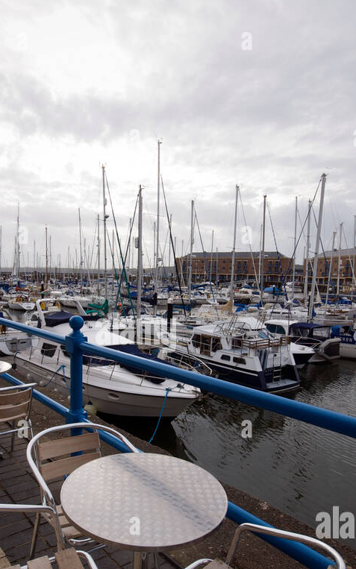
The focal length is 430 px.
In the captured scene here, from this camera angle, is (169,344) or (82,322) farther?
(169,344)

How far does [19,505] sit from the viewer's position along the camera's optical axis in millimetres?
1733

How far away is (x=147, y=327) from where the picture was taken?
18355mm

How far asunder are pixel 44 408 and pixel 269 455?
9840mm

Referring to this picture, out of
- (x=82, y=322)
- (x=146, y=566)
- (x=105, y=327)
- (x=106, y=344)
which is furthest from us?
(x=105, y=327)

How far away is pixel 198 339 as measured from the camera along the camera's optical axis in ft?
71.1

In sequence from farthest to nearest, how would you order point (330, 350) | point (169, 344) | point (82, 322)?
point (330, 350) → point (169, 344) → point (82, 322)

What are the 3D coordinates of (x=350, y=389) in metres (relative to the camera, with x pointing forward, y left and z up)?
(21.82, -8.66, -5.47)

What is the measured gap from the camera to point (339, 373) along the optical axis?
2557 centimetres

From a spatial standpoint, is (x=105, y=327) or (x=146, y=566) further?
(x=105, y=327)

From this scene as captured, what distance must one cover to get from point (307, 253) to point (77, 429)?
1465 inches

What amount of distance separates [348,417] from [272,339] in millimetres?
19719

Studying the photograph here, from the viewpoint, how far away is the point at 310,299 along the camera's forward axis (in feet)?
107

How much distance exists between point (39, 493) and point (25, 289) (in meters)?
41.0

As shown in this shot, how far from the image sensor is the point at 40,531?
102 inches

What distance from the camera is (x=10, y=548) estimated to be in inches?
96.4

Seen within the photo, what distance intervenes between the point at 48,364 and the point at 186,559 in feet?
38.9

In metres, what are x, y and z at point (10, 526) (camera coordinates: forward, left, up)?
(2.68, 1.20, -1.73)

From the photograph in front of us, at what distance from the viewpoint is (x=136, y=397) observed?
11.5 m

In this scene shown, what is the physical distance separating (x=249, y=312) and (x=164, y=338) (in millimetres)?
15942

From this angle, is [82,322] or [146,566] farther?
[82,322]

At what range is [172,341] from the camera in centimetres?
1981

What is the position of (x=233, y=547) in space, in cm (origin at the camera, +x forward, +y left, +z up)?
(184, -27, -124)
